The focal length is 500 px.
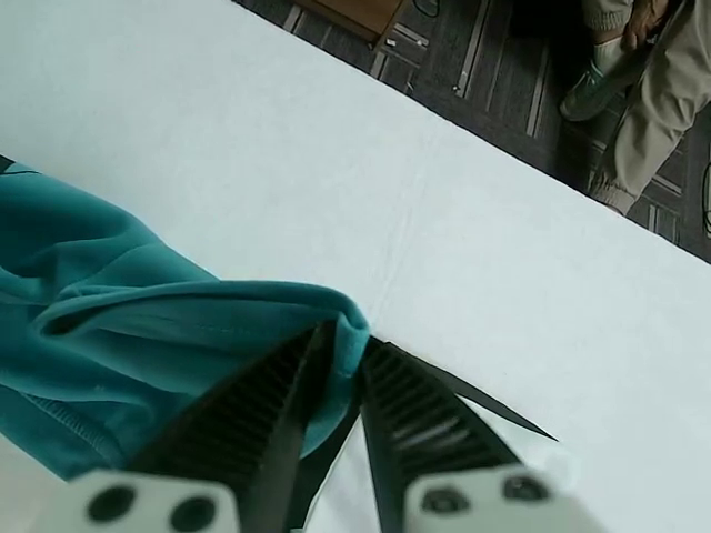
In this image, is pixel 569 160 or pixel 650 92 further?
pixel 569 160

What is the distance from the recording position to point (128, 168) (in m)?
0.296

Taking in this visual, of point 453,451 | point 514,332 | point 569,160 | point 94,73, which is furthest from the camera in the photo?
point 569,160

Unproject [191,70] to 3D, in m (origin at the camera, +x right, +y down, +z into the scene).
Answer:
(-0.113, -0.127, 0.325)

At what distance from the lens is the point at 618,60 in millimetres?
1287

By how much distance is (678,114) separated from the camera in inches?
43.65

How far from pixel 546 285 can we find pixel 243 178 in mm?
232

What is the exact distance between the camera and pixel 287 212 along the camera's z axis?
1.057 ft

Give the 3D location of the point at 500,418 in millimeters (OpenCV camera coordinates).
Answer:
(82, 92, 305)

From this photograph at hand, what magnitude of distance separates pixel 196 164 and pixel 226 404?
0.787 feet

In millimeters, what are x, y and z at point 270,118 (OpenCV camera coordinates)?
(-64, -100, 336)

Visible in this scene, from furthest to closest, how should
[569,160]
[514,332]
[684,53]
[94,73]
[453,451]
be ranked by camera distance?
1. [569,160]
2. [684,53]
3. [514,332]
4. [94,73]
5. [453,451]

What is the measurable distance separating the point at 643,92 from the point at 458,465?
50.60 inches

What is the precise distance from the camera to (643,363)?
39.0cm

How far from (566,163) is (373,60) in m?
0.616

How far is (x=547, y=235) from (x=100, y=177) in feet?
1.022

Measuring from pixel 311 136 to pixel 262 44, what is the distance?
73mm

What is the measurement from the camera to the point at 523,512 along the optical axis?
73 millimetres

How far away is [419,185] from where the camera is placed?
1.188ft

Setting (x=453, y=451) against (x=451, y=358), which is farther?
(x=451, y=358)

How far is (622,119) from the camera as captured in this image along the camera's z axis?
1189mm

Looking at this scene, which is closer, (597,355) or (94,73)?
(94,73)

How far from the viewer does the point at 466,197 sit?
37.4cm
